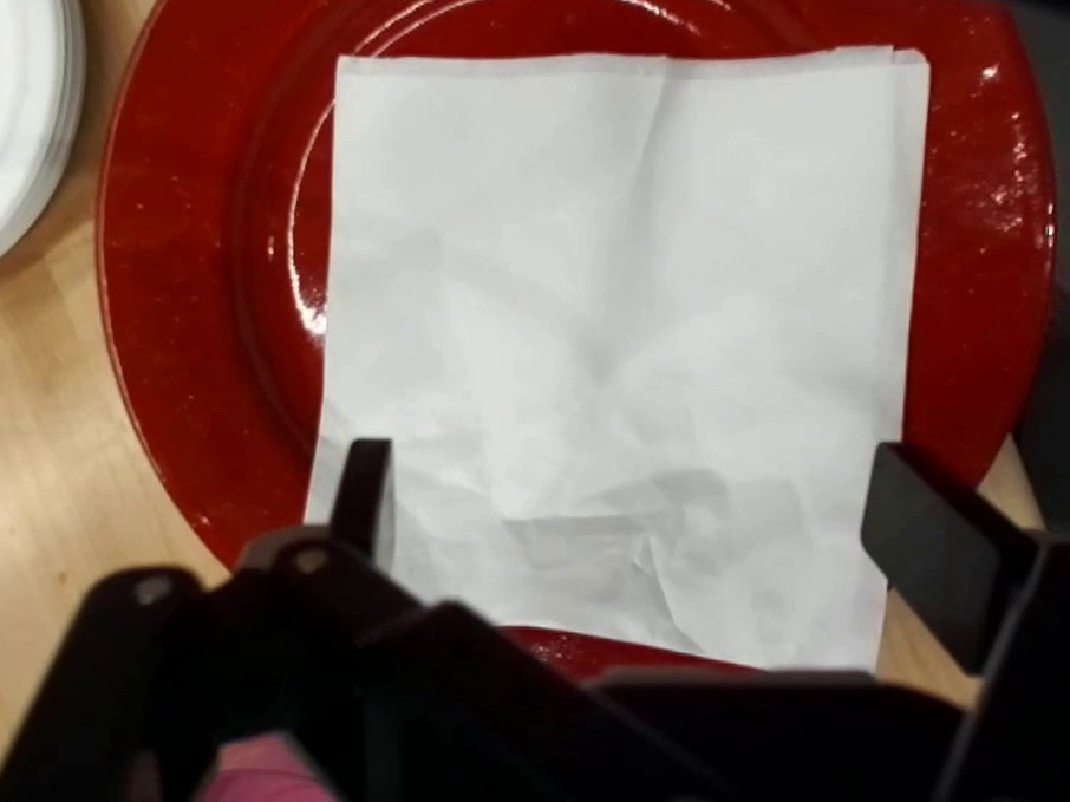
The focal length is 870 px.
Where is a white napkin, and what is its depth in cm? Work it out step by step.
Location: (627, 221)
Opposite edges: (329, 323), (905, 363)
Size in the image = √((905 - 329)² + (363 - 323)²) = 577 px
Actual size ≈ 16.3 cm
Depth = focal length · actual size / size in the image = 870 · 16.3 / 577 = 24.6 cm
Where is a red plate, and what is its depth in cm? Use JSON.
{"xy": [217, 154], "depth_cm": 26.0}
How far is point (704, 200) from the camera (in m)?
0.241
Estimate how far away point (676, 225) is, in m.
0.244
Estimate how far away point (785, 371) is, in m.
0.240
